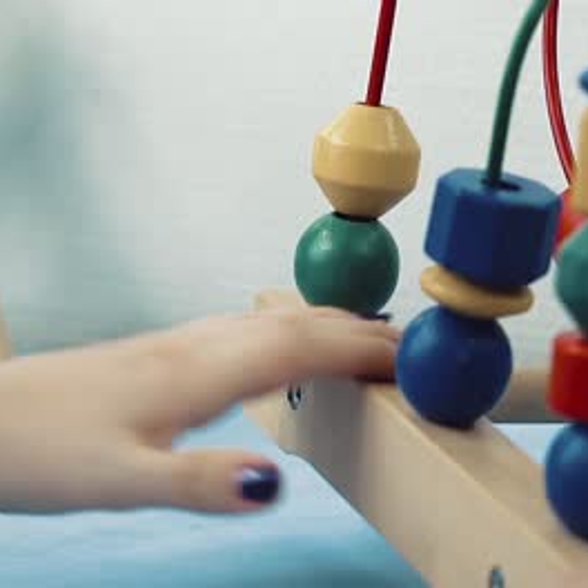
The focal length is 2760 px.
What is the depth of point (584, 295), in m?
0.61
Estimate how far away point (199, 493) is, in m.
0.65
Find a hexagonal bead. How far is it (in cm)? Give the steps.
Position in the image: (493, 228)
Edges: (430, 214), (553, 241)
Size in pixels = sqrt((553 - 430)^2 + (241 - 214)^2) = 126 px
Real size ≈ 3.1 cm
Distance = focal length * real size / size in pixels = 2760 * 3.1 / 126 = 67.9 cm
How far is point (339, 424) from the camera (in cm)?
76.1
